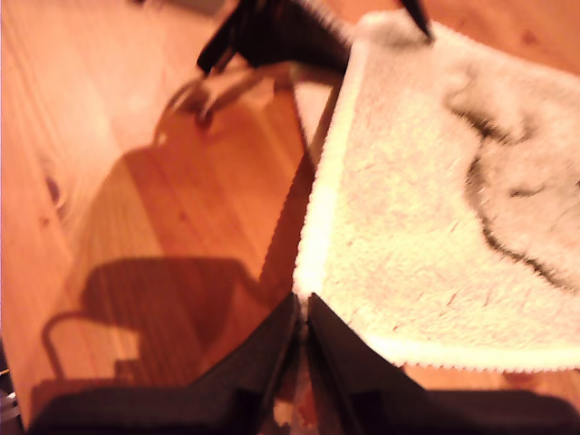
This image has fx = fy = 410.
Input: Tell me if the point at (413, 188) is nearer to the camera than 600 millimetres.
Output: yes
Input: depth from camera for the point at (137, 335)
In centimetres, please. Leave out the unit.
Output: 21.6
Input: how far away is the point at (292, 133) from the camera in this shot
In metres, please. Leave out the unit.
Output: 0.275
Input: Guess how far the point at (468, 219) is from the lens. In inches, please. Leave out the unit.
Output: 9.7
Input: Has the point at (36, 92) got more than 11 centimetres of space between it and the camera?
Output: yes
